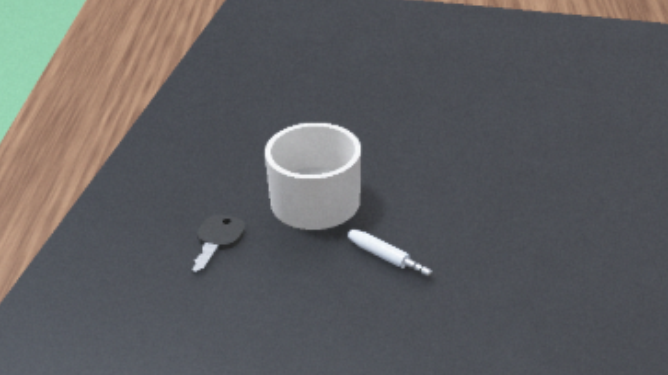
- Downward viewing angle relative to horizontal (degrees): 38
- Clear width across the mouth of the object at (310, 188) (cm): 4.0
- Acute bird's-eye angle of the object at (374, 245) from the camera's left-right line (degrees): 39
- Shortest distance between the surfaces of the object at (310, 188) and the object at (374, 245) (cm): 1.2
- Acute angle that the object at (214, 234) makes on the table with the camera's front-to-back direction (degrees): 20
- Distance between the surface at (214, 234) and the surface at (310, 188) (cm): 5.1
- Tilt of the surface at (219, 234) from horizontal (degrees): 1
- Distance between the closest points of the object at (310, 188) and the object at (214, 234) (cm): 1.7
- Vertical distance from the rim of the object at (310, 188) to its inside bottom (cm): 2.5
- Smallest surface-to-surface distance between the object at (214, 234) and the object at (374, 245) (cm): 4.9
